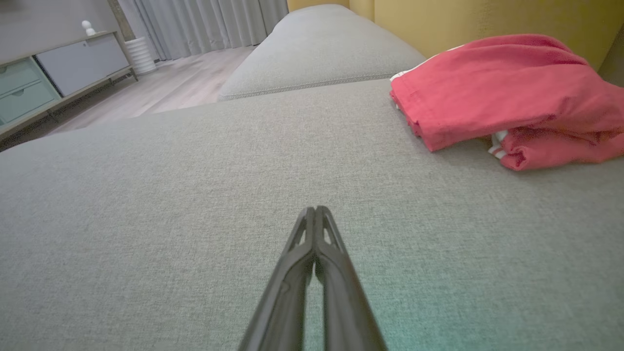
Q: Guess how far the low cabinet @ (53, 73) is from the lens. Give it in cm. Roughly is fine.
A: 169 cm
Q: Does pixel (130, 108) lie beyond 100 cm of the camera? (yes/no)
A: yes
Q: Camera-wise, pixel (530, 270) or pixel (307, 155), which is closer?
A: pixel (530, 270)
